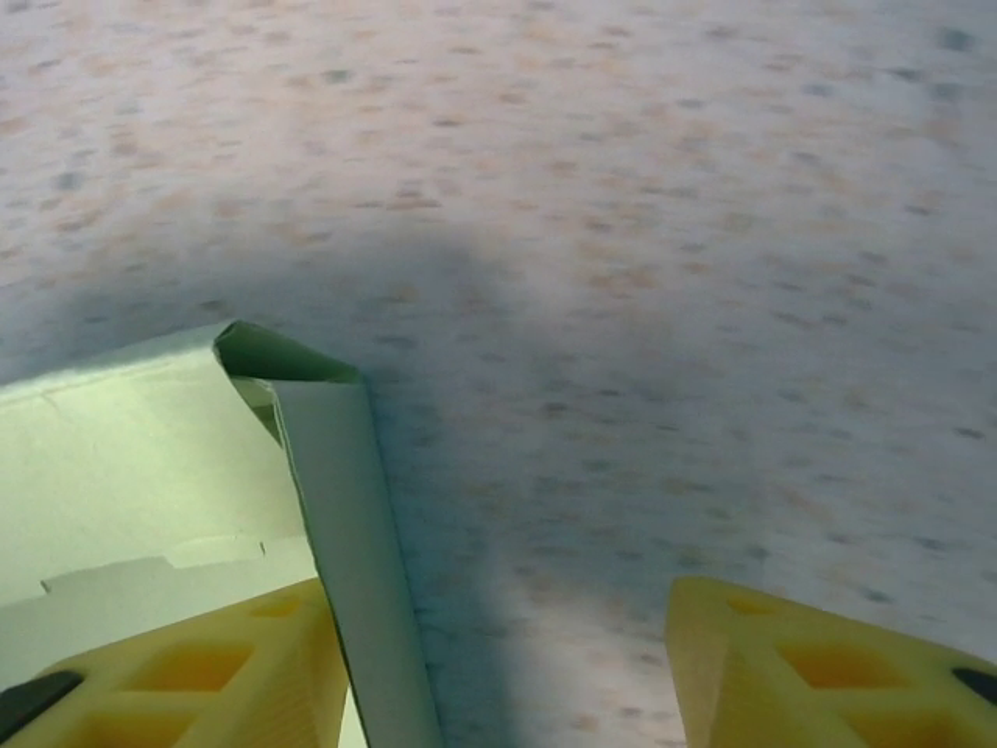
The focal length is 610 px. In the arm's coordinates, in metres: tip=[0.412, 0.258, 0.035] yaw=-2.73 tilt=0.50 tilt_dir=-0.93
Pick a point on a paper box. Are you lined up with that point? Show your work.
Paper box: pixel (189, 471)
Going straight down, the gripper lands at: (523, 567)
Error right in the image ~ -0.046 m
Error up in the image ~ 0.021 m
Image right, in the arm's axes = (cos(yaw), sin(yaw)) = (cos(-2.73), sin(-2.73)) = (-0.916, -0.400)
Image up, in the arm's axes = (-sin(yaw), cos(yaw)) = (0.400, -0.916)
Move = error right * image right + error up * image up = -0.046 * (-0.916, -0.400) + 0.021 * (0.400, -0.916) = (0.051, -0.001) m
Goal = tip + move = (0.412, 0.258) + (0.051, -0.001) = (0.463, 0.257) m
Length of the move = sqrt(0.051**2 + (-0.001)**2) = 0.051 m
Lined up (within 0.02 m)? 0.051 >= 0.02, so no
